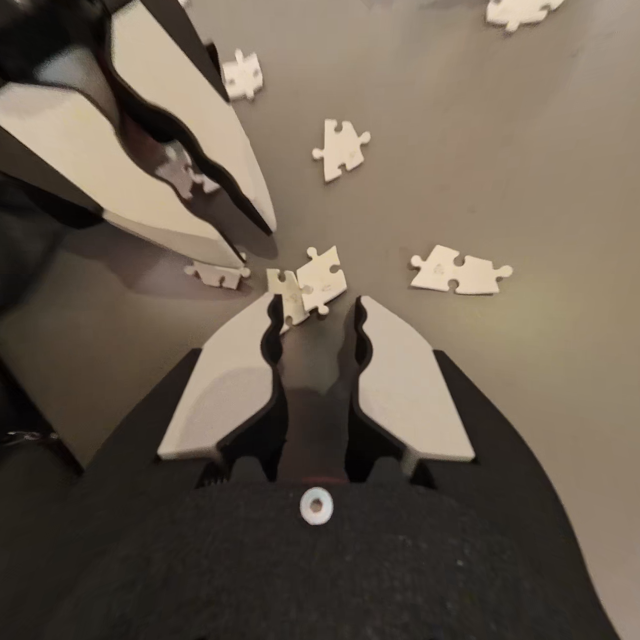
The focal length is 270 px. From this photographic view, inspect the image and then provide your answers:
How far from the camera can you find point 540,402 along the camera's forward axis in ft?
0.401

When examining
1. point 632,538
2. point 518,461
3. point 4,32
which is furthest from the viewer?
point 632,538

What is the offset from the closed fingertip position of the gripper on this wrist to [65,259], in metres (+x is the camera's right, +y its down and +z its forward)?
(-0.195, -0.036, 0.064)

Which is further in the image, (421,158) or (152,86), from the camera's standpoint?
(421,158)

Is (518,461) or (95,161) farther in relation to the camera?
(95,161)

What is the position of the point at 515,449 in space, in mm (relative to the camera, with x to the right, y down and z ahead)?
(46, 30, 63)

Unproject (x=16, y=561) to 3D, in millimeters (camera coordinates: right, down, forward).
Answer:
(-146, 116, 129)

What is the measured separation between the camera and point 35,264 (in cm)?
21.1

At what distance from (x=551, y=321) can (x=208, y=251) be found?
0.535 feet

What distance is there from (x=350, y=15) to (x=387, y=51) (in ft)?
0.140

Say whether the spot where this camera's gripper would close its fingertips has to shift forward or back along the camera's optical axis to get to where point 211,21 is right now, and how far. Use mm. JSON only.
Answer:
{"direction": "forward", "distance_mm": 67}

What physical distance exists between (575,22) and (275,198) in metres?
0.186

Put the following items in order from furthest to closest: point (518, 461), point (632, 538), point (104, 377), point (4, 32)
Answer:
point (104, 377) > point (632, 538) > point (4, 32) > point (518, 461)

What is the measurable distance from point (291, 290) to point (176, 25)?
0.386 ft

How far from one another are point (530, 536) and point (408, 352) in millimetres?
52

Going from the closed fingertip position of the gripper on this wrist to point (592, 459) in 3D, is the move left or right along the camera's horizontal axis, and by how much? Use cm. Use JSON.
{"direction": "right", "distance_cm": 11.7}

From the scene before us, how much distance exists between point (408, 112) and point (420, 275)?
0.102 m

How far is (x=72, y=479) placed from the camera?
0.561ft

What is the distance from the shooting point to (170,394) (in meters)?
0.075

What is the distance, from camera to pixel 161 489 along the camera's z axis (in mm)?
54

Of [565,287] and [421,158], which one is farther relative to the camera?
[421,158]

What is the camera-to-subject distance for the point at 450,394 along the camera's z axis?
7.6 cm

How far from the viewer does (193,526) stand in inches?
1.82

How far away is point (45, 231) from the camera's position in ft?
0.680

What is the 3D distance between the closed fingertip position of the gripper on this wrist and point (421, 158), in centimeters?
10.1

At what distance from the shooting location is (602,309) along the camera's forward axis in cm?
12.2

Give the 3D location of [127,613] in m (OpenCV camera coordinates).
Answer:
(-0.027, 0.041, 0.038)
